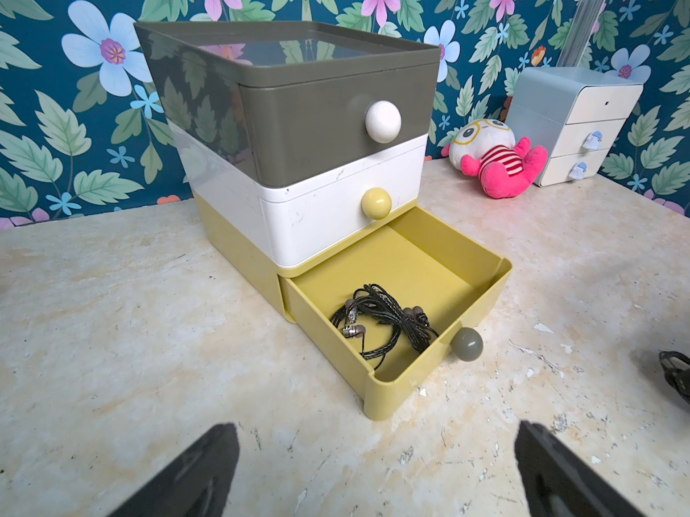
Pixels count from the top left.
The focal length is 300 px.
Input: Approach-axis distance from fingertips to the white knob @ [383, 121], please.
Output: It's 7.5 inches.
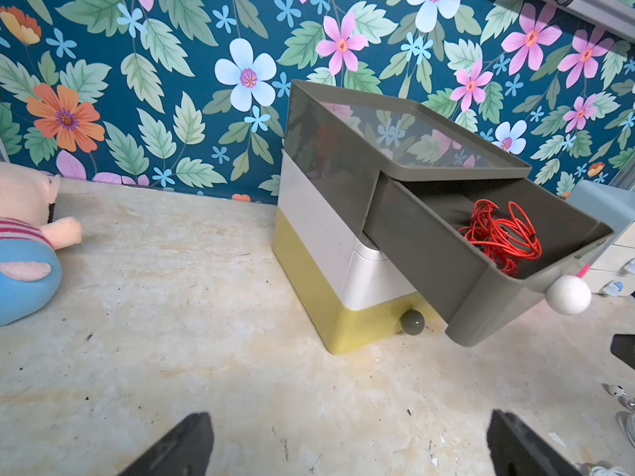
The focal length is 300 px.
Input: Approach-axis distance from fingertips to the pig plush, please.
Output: It's 6.7 inches.
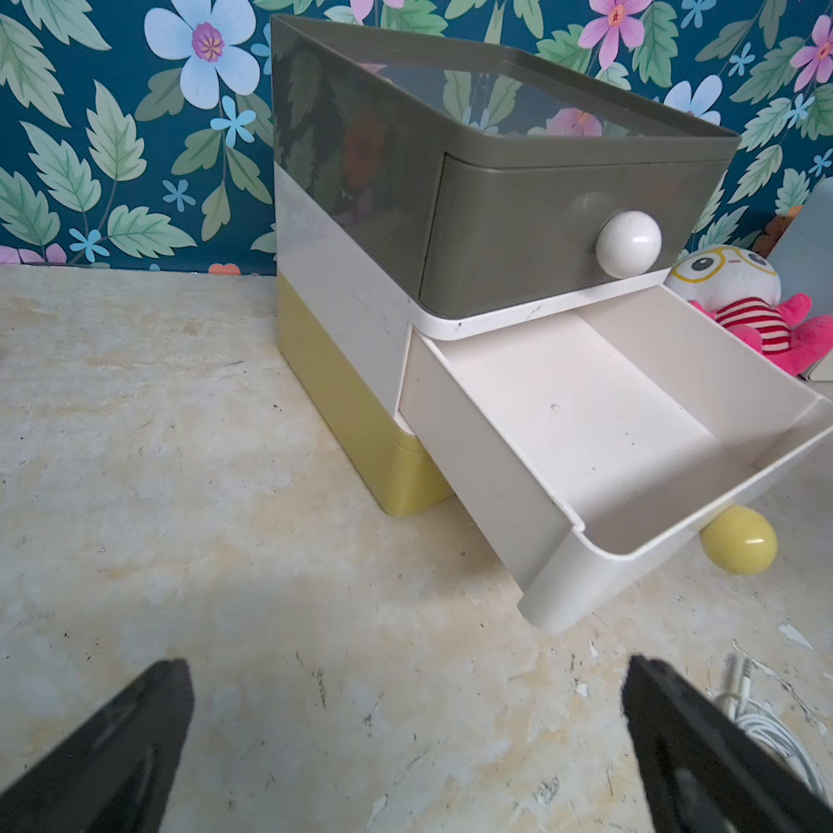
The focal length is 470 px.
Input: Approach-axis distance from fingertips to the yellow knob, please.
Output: It's 3.5 inches.
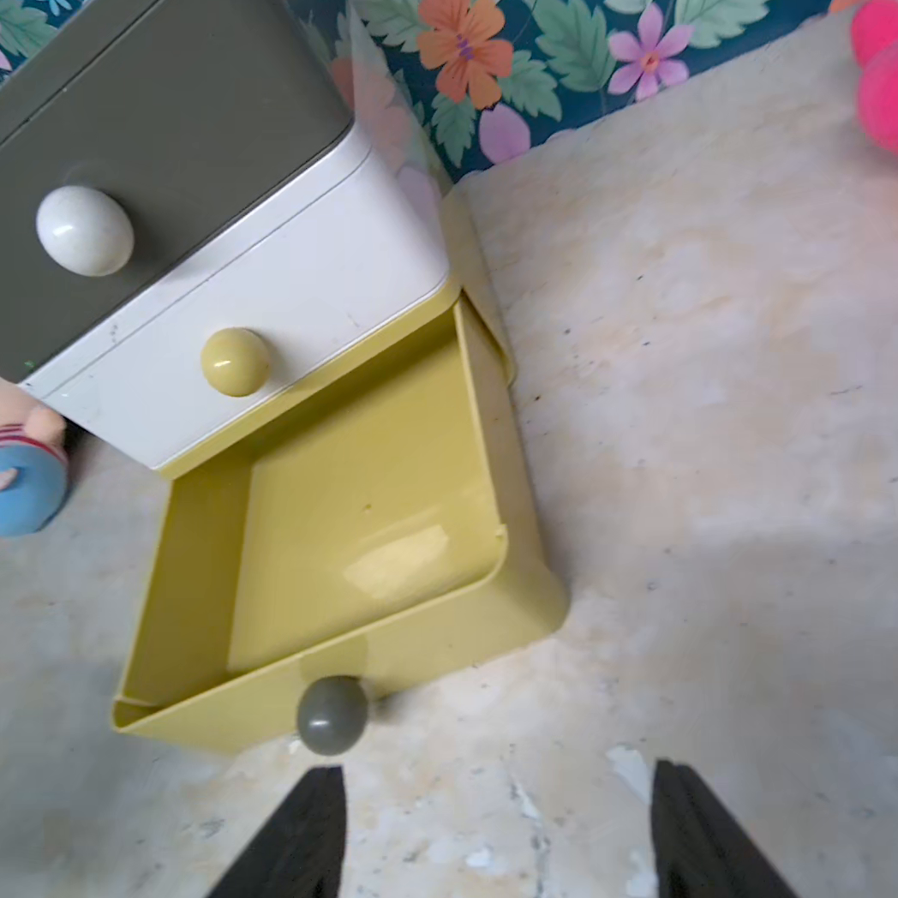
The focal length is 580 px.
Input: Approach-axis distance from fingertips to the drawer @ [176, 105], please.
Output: It's 6.4 inches.
